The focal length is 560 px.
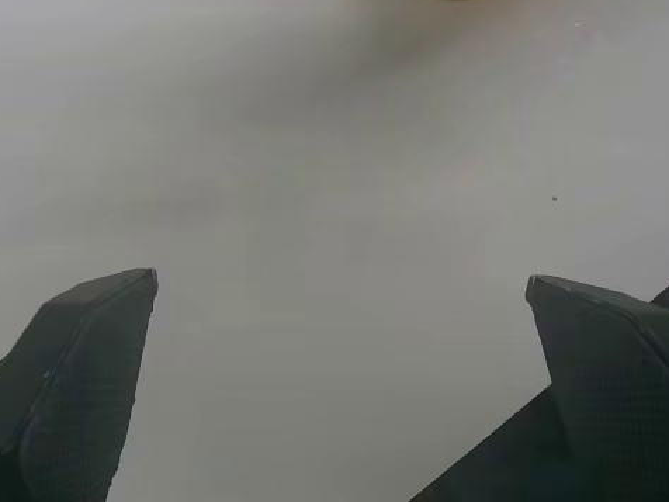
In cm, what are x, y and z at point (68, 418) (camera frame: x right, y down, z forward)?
(-3.1, 2.0, 6.3)

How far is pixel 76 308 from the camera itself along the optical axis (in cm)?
7.2

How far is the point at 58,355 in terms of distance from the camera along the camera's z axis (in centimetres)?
6.3

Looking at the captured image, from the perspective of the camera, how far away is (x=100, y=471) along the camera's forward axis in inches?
2.85

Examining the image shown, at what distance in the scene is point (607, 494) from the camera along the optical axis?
73 millimetres

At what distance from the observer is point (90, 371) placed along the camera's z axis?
0.226 feet

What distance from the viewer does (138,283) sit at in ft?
0.293

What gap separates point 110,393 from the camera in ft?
0.250

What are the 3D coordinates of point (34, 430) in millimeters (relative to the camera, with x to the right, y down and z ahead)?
(-32, 19, 57)

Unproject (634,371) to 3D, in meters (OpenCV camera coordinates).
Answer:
(0.038, 0.015, 0.071)

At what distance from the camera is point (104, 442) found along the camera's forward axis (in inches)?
2.90

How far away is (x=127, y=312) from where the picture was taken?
0.083 meters
